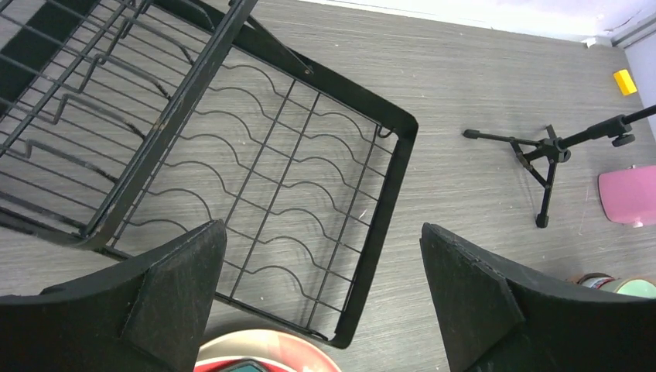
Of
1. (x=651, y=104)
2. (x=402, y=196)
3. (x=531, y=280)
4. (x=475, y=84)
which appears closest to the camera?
(x=531, y=280)

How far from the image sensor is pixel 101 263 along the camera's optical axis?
335mm

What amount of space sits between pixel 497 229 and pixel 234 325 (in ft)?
1.298

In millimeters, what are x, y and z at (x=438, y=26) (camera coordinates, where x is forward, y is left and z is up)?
(571, -190, 275)

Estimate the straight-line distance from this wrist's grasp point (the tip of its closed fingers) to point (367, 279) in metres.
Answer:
0.238

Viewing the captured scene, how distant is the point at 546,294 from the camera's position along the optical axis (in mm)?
67

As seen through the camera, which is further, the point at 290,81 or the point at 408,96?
the point at 408,96

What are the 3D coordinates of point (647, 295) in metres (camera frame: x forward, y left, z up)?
(0.415, -0.400, -0.136)

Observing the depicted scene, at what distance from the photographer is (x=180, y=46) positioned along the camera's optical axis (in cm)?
41.1

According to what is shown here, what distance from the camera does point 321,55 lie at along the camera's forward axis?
0.483 meters

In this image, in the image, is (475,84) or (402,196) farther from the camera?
(475,84)

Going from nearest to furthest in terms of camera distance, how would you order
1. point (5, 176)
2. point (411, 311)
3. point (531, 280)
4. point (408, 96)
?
point (531, 280) < point (5, 176) < point (411, 311) < point (408, 96)

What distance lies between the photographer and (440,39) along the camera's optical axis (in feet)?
1.850

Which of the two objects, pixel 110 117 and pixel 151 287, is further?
pixel 110 117

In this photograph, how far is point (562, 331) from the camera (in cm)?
5.9

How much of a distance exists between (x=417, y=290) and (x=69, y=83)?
0.477 metres

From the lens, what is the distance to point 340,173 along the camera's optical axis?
0.426 m

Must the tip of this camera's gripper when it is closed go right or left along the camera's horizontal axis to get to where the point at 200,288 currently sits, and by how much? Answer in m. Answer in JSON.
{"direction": "left", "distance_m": 0.042}

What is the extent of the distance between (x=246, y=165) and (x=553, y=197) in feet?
1.652

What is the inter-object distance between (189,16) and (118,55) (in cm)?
10.1

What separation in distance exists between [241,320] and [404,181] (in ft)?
0.911

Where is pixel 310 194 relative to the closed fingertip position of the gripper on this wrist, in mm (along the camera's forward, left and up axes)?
(259, 18, 9)

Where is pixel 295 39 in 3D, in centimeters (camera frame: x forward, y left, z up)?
(47.6, 4.7, 21.0)

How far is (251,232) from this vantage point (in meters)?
0.372

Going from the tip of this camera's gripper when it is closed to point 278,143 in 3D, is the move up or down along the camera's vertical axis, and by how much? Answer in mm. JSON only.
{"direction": "up", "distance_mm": 71}

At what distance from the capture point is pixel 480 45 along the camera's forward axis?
59.2cm

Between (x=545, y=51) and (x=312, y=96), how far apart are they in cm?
51.1
